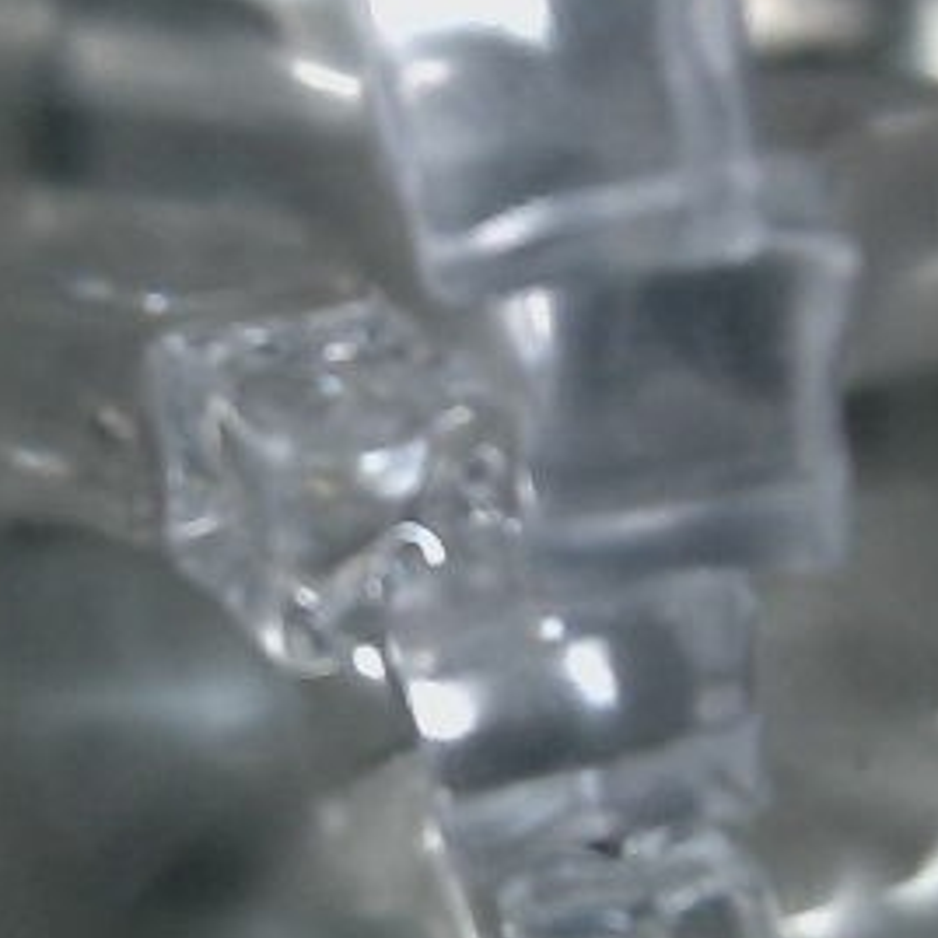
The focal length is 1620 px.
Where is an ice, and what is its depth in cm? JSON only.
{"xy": [544, 8], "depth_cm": 9.0}
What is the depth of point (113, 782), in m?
0.098
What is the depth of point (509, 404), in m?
0.095
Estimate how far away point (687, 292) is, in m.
0.094
